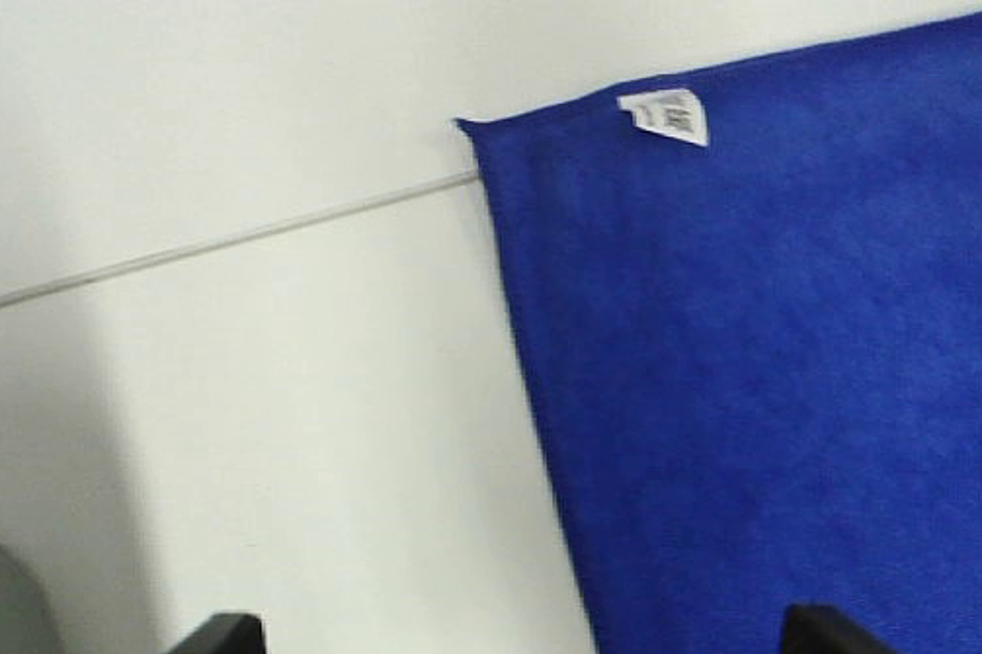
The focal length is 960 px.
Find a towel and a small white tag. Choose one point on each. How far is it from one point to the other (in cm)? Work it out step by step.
Towel: at (830, 342), depth ~ 33.6 cm
Small white tag: at (670, 112), depth ~ 34.7 cm
Gap across the image ~ 9.9 cm
Depth gap = 34.7 - 33.6 = 1.1 cm
Total distance = sqrt(gap across the image**2 + depth gap**2) = sqrt(9.9**2 + 1.1**2) = 10.0 cm
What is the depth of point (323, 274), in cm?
34.5
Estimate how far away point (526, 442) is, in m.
0.336
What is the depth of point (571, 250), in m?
0.342
